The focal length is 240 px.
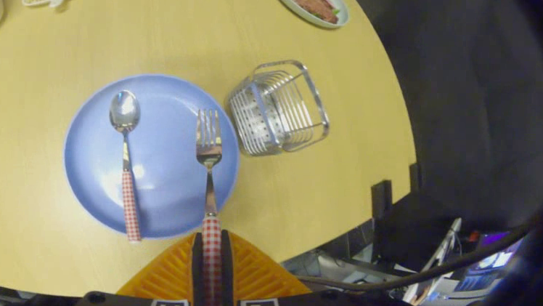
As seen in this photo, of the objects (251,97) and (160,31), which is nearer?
(251,97)

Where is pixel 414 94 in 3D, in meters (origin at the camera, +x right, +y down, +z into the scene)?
(0.591, -0.251, 0.807)

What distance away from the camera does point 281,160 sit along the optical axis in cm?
35.4

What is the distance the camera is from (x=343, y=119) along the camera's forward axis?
430 mm

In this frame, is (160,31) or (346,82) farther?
(346,82)

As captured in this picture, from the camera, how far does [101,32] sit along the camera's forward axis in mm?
236

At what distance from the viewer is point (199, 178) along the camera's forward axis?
0.932 ft

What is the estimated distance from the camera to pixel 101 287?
20.6 centimetres

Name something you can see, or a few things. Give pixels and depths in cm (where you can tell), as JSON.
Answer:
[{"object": "blue plate", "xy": [167, 191], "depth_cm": 26.4}, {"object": "fork", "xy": [207, 143], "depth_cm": 19.1}, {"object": "spoon", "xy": [125, 162], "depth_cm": 23.9}, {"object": "desk", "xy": [0, 198]}, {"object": "wire cutlery holder", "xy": [279, 105]}]

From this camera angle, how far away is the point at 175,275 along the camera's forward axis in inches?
3.48

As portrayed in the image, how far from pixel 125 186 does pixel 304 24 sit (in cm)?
46.9

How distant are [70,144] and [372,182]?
0.506m

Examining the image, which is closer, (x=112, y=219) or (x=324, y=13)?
(x=112, y=219)

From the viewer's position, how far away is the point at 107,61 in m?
0.242

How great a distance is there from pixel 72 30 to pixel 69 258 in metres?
0.376

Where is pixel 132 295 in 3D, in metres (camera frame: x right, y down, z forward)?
(-0.050, 0.067, 0.066)

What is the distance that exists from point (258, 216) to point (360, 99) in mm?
339

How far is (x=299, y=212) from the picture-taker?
0.358 metres
